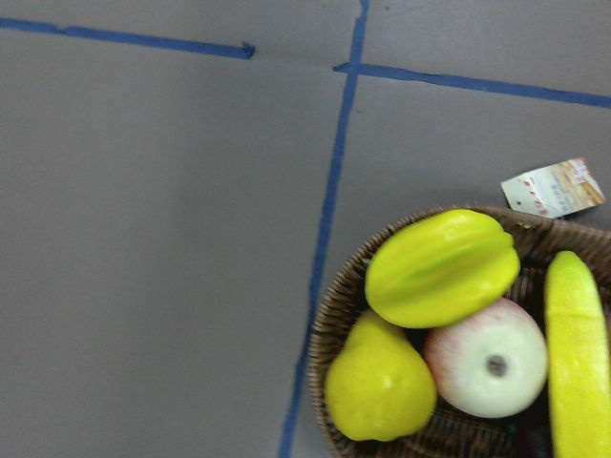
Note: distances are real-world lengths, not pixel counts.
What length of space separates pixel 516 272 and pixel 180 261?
0.258m

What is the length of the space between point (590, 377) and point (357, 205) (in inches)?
7.79

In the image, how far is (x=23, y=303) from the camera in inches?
14.70

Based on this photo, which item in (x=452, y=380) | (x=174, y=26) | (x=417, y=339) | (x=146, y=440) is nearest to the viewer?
(x=452, y=380)

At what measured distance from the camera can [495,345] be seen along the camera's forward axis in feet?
0.915

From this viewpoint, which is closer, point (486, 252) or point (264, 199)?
point (486, 252)

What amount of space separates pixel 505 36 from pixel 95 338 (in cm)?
43.0

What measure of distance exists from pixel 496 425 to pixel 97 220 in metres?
0.366

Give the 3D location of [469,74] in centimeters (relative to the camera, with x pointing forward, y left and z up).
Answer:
(37.4, -13.8, 13.0)

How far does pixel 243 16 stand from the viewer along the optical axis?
386 mm

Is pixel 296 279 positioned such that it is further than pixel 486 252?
Yes

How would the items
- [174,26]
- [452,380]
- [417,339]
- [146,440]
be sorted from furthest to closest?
[174,26] > [146,440] > [417,339] > [452,380]

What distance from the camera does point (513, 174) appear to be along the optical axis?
1.200 feet

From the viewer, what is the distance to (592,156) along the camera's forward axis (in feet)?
1.197

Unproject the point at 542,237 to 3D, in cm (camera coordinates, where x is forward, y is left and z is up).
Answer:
(32.5, -17.4, -0.7)

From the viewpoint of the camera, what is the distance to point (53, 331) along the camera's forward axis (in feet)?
1.216

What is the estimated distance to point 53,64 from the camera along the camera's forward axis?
1.278 ft

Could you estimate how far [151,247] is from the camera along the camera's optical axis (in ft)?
1.225

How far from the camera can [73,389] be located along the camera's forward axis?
366 millimetres

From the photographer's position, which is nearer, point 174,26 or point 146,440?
point 146,440

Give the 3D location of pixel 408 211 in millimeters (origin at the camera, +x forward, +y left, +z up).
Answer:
(367, -84, 13)

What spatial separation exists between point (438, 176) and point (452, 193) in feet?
0.059

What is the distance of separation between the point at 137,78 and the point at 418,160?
25.3cm
